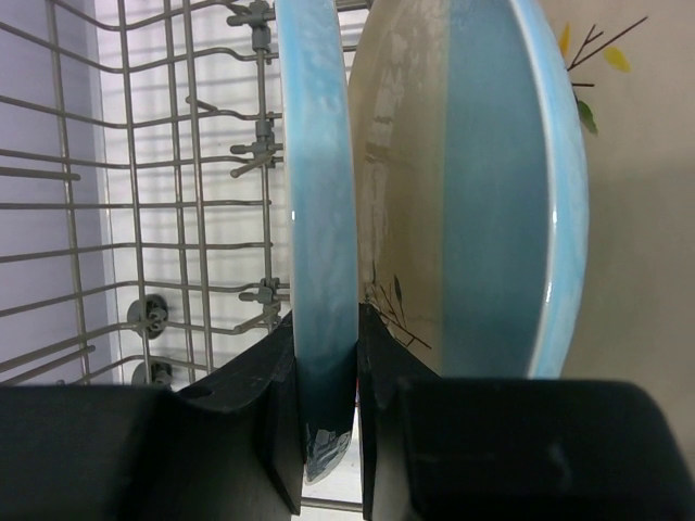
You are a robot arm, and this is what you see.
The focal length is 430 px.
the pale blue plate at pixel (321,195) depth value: 8.9 cm
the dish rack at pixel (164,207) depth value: 31.1 cm
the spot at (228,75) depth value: 29.8 cm
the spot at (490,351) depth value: 11.2 cm
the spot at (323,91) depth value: 8.9 cm
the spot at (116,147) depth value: 31.7 cm
